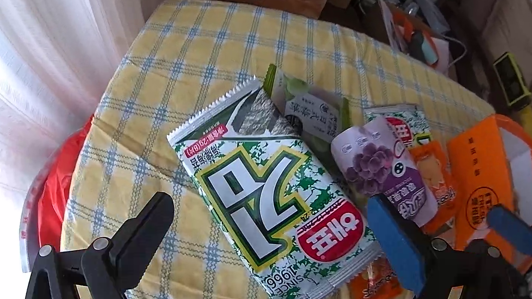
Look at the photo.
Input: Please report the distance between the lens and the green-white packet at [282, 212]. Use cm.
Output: 12.4 cm from the camera.
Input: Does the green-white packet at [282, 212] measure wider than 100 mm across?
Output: no
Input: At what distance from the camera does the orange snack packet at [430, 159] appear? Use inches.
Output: The camera is 6.8 in from the orange snack packet at [430, 159].
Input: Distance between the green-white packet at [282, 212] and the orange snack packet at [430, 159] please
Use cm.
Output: About 15.0 cm, straight-line.
